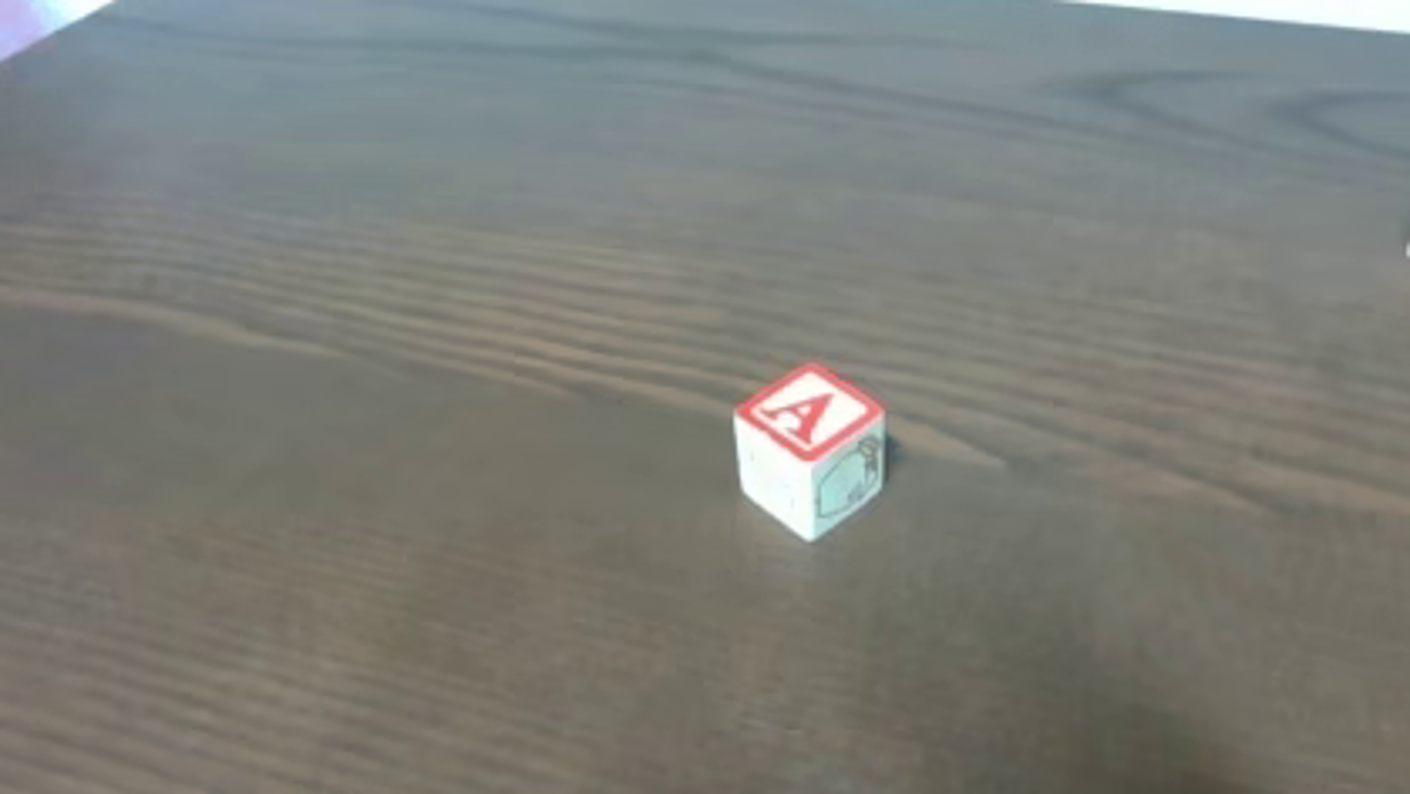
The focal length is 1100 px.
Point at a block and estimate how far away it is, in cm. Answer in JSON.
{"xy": [812, 418], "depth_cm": 28.9}
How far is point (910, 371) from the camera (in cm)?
34.9
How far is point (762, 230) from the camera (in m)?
0.409
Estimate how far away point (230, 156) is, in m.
0.453
